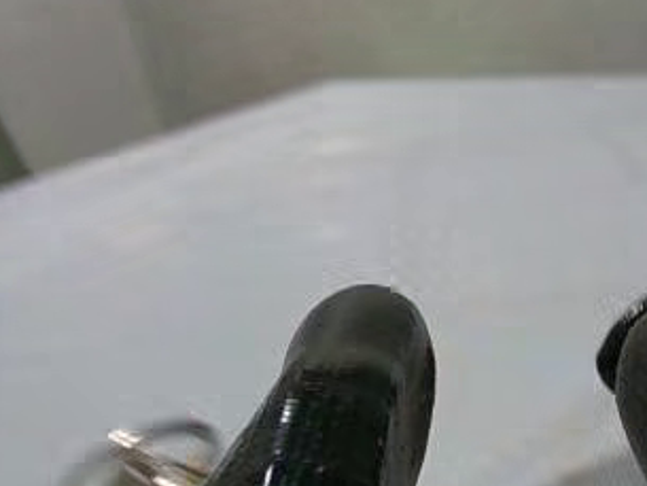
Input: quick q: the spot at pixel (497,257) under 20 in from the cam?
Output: Yes.
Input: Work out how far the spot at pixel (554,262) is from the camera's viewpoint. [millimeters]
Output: Roughly 316 mm.
